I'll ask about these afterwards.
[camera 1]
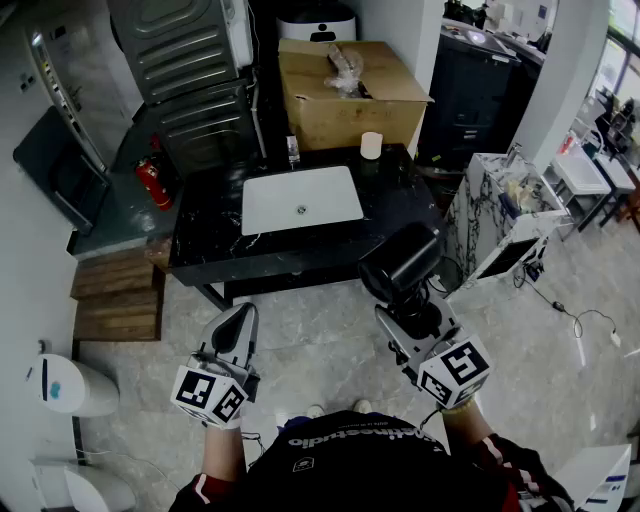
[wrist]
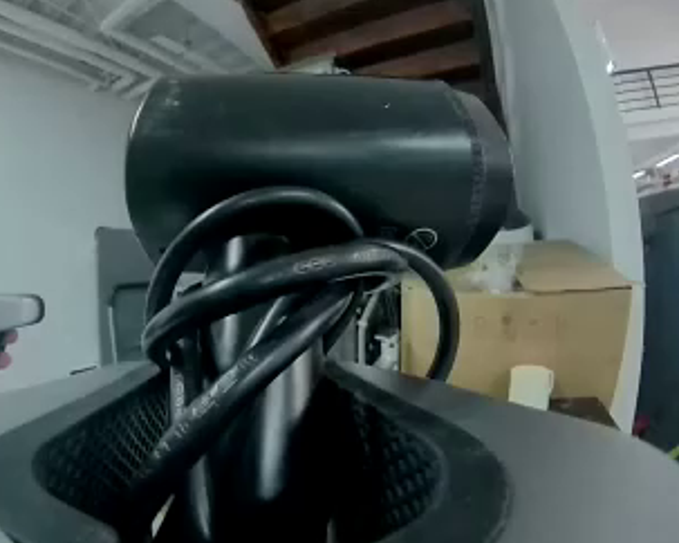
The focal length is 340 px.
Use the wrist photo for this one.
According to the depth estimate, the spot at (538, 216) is 184 centimeters from the camera.
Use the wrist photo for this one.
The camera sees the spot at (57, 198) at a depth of 164 centimeters.
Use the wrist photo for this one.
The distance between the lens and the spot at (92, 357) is 194 centimeters.
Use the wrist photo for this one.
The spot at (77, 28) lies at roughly 145 centimeters from the camera.
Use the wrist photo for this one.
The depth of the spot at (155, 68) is 184 centimeters.
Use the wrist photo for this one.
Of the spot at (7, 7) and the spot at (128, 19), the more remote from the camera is the spot at (128, 19).
